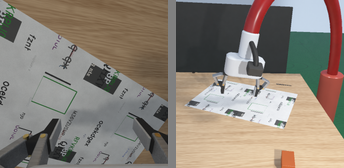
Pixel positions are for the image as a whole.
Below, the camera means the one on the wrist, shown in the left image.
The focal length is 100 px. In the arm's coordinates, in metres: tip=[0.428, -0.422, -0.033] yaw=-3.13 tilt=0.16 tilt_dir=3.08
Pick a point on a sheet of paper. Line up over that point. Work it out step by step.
Sheet of paper: at (56, 86)
Where the gripper would land: (91, 109)
Gap right in the image: about -0.050 m
Gap up in the image: about 0.039 m
Image right, in the arm's axes = (cos(yaw), sin(yaw)) = (cos(-3.13), sin(-3.13)) = (-1.000, -0.012)
Image up, in the arm's axes = (-sin(yaw), cos(yaw)) = (0.012, -1.000)
Move = gap right * image right + gap up * image up = -0.050 * (-1.000, -0.012) + 0.039 * (0.012, -1.000) = (0.050, -0.038) m
Goal = tip + move = (0.428, -0.422) + (0.050, -0.038) = (0.478, -0.460) m
Distance to move = sqrt(0.050^2 + (-0.038)^2) = 0.063 m
Already lined up (within 0.02 m)? 0.063 >= 0.02, so no
